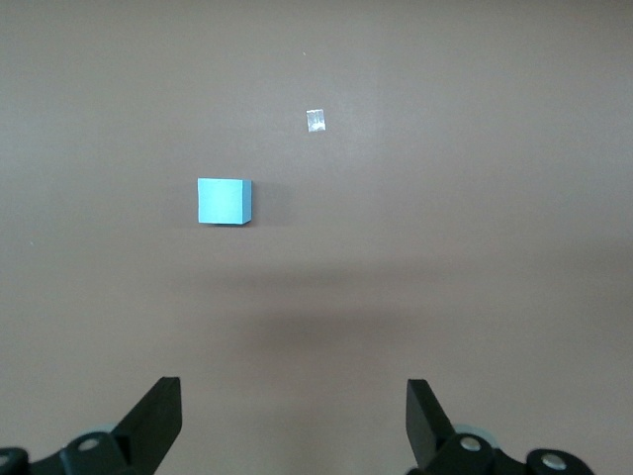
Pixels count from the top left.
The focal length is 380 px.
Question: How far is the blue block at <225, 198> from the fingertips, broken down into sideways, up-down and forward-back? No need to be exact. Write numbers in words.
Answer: left: five inches, up: four inches and forward: fifteen inches

